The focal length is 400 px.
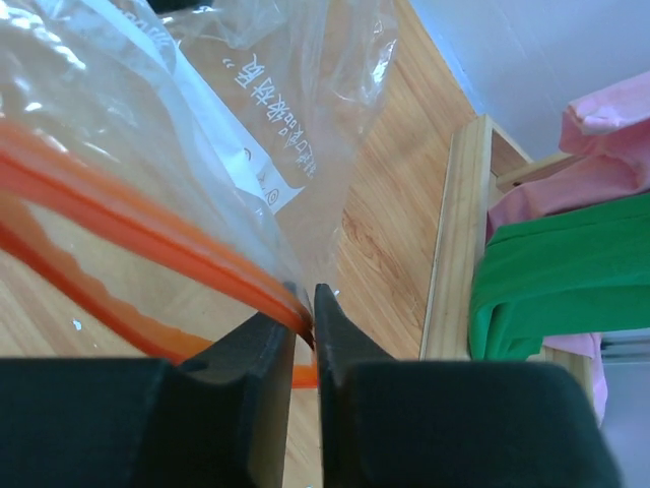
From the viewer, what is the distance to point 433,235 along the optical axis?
0.444m

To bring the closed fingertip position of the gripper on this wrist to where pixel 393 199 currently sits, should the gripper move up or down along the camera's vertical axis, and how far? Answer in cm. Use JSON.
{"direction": "up", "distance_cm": 6.4}

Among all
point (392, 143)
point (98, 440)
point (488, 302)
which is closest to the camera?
point (98, 440)

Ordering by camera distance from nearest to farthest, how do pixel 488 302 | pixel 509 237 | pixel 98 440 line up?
pixel 98 440 → pixel 488 302 → pixel 509 237

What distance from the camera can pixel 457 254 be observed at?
0.408m

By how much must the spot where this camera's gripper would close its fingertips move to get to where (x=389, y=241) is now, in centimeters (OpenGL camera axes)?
(7.4, 1.9, -25.0)

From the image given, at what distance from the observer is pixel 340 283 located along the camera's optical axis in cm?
34.8

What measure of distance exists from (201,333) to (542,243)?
0.253 metres

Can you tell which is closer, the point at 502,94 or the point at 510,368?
the point at 510,368

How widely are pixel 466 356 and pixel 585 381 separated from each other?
22.8 cm

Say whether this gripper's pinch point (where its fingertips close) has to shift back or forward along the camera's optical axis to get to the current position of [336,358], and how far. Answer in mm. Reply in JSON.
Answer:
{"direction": "back", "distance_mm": 70}

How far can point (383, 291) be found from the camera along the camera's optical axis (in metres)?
0.376

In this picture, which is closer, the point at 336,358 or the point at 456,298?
the point at 336,358

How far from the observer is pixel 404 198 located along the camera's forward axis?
0.432 m

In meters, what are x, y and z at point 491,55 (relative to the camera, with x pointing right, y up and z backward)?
(0.238, 0.262, -0.552)

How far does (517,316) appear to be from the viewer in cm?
38.3

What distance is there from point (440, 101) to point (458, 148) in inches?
3.17

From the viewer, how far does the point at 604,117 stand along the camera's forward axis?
229mm

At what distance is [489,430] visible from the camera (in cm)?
3.0

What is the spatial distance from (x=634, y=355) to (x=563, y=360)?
0.261 m

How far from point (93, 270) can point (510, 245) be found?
303mm

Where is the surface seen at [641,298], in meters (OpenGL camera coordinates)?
(0.277, -0.049, -0.339)

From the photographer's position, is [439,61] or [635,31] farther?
[439,61]

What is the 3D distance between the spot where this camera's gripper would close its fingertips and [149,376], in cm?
11.7

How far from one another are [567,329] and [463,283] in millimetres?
117

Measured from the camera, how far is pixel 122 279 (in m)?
0.246

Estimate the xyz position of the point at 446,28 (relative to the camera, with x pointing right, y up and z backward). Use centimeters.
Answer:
(18.0, 30.8, -56.8)
